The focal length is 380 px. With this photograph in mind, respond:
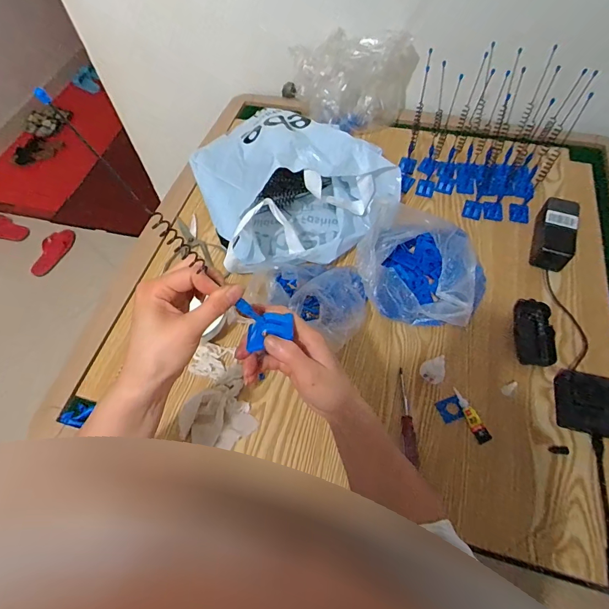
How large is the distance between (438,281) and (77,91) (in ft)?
8.281

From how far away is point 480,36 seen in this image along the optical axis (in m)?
0.852

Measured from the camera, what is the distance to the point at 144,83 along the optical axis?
116.2 cm

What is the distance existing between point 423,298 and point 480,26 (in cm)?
66.5

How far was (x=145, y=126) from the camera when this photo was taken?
1.236 m

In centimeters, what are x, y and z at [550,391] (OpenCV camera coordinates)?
(36.6, 13.0, 56.8)

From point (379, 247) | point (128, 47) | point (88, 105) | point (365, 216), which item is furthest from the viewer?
point (88, 105)

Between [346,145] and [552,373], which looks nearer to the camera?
[552,373]

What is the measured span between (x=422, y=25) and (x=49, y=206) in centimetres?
209.9

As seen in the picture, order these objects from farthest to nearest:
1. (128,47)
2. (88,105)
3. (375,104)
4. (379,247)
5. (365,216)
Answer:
(88,105), (128,47), (375,104), (365,216), (379,247)

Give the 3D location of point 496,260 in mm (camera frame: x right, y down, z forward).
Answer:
(343, -79, 681)

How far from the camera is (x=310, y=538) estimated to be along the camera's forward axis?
19.53 inches

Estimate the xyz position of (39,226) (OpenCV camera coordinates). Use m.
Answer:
(-1.339, -0.396, 1.928)

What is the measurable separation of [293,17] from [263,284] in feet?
2.772

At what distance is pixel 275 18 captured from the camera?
105.5 cm

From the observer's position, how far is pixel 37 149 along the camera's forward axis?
2161 mm

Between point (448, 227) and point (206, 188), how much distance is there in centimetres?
45.6

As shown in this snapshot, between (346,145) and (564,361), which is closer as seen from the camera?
(564,361)

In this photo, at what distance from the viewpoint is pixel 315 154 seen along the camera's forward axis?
627mm

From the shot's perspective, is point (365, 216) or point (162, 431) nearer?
point (162, 431)

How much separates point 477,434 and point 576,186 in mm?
570

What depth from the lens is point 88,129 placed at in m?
2.188

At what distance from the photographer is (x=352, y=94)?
33.34 inches
